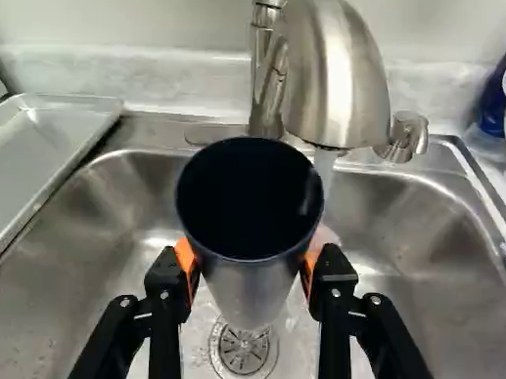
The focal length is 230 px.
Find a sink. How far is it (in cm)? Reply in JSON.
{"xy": [435, 214], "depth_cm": 29.4}
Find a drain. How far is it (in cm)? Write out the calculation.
Pixel: (244, 350)
Opposite edges: (208, 347), (276, 361)
Size in the image = sqrt((276 - 208)**2 + (361 - 347)**2) = 69 px
Physical size ~ 10.8 cm
Distance from the camera = focal length * physical size / size in the image = 230 * 10.8 / 69 = 36.0 cm
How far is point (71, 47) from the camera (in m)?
0.390
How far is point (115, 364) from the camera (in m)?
0.100
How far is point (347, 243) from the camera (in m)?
0.403
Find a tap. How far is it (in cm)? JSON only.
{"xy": [337, 77], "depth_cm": 10.1}
